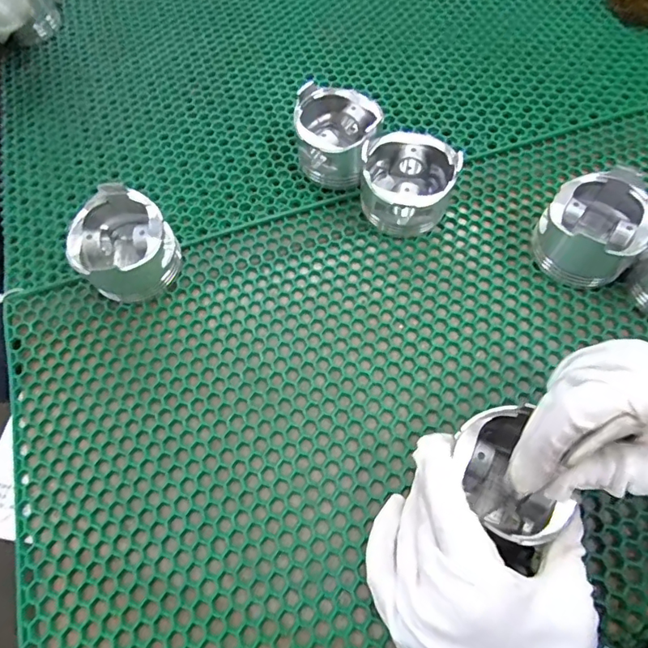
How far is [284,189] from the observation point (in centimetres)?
41.4

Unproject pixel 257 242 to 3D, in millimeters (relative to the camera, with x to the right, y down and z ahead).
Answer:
(-55, -68, 393)

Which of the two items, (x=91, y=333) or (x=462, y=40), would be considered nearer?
(x=91, y=333)

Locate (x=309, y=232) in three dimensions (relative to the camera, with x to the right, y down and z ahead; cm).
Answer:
(-1.2, -7.7, 39.6)

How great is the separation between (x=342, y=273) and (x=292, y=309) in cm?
5.1

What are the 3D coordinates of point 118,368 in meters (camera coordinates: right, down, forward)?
(-0.153, 0.033, 0.355)

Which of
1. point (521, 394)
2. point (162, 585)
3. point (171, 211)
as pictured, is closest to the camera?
point (162, 585)

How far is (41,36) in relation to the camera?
0.535m

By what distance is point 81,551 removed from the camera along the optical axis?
0.302 metres

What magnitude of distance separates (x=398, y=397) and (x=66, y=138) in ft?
1.318

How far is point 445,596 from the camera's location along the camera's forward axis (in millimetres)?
225

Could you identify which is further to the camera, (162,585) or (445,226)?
(445,226)

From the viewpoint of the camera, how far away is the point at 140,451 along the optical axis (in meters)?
0.327

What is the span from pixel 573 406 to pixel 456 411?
0.108 meters

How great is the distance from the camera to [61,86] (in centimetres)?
49.5

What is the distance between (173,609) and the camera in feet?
0.939

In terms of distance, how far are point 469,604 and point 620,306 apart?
251 mm

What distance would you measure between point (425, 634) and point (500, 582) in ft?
0.146

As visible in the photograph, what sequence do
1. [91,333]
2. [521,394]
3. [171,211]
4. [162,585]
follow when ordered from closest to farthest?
[162,585] → [521,394] → [91,333] → [171,211]

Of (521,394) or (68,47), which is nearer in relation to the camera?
(521,394)

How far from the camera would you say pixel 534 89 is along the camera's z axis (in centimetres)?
44.8

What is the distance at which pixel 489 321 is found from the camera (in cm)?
35.5

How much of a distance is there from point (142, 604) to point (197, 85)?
0.454 m
